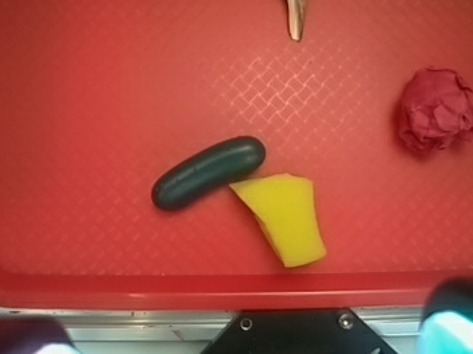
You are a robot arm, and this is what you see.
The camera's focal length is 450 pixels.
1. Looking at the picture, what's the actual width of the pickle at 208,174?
2.3 cm
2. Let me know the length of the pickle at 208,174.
7.1 cm
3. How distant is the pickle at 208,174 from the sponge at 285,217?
5.0 cm
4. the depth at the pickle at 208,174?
25.5 cm
